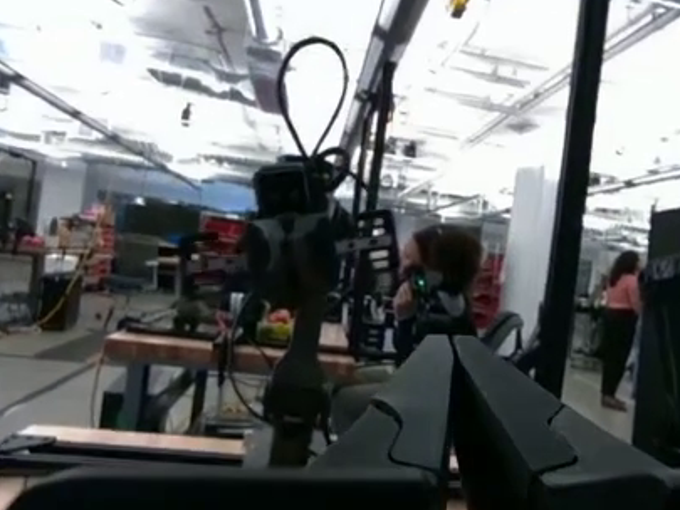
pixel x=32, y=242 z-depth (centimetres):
539.5
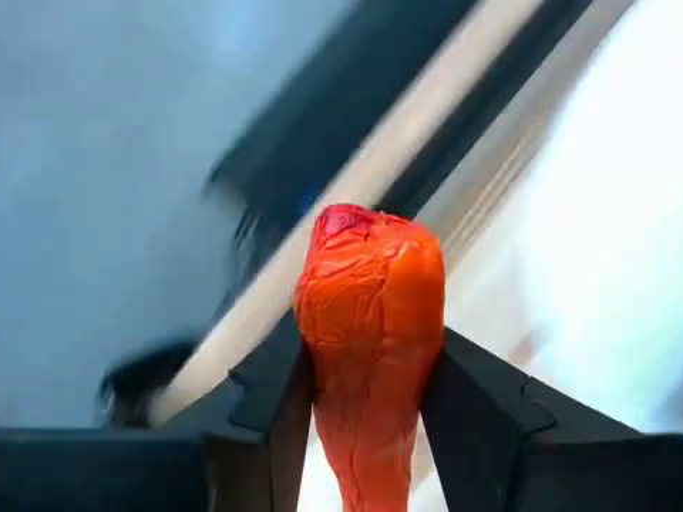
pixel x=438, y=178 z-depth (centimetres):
23.0
